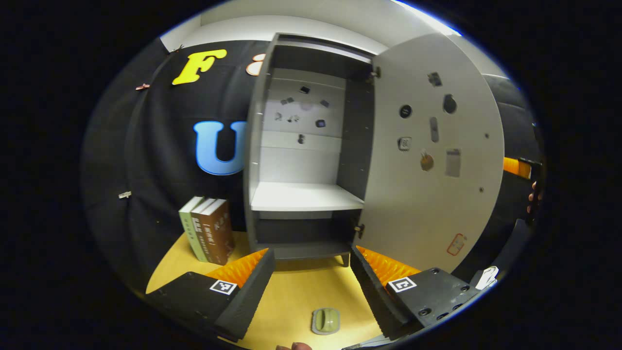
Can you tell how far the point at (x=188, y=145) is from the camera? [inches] 23.5 in.
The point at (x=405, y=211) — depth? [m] 0.305 m.
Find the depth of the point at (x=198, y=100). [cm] 55.9 cm.
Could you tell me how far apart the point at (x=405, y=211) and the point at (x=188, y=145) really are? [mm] 930 mm.
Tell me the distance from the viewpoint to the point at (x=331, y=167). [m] 0.737 m.
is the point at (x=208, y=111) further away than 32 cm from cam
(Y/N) Y.
